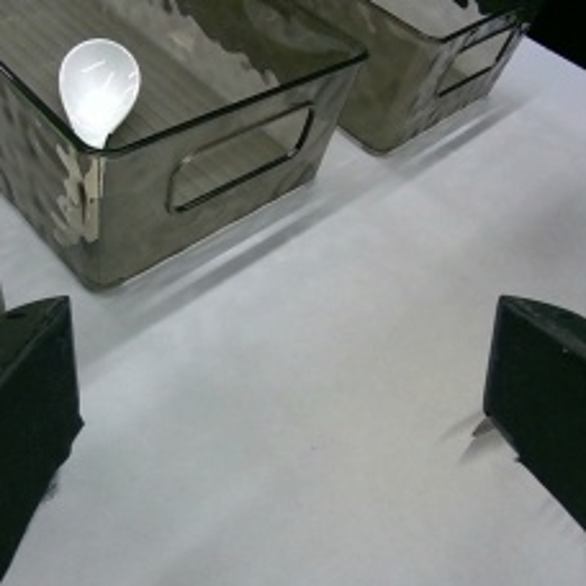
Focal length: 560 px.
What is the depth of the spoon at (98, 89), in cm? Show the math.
Physical size ≈ 4.5 cm
Endpoints: (62, 61), (126, 111)
Size in pixels = √((126 - 62)² + (111 - 61)²) = 81 px
Depth = focal length · physical size / size in pixels = 560 · 4.5 / 81 = 31.1 cm
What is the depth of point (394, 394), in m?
0.236
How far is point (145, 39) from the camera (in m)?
0.364
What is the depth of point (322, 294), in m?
0.263
